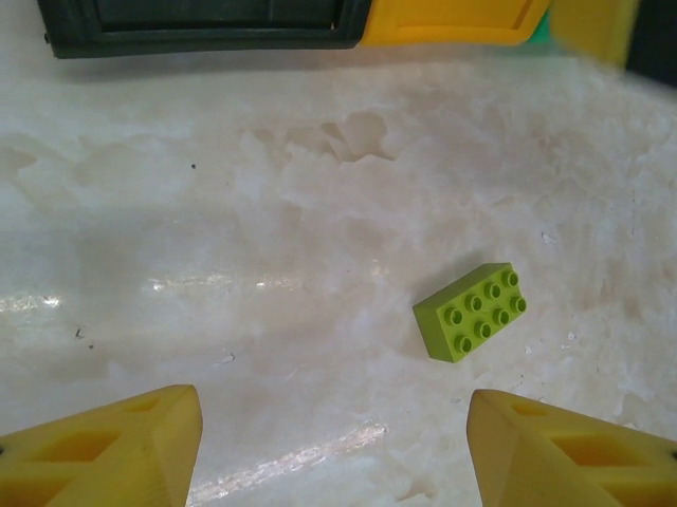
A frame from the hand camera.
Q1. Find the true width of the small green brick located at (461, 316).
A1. 0.035 m.

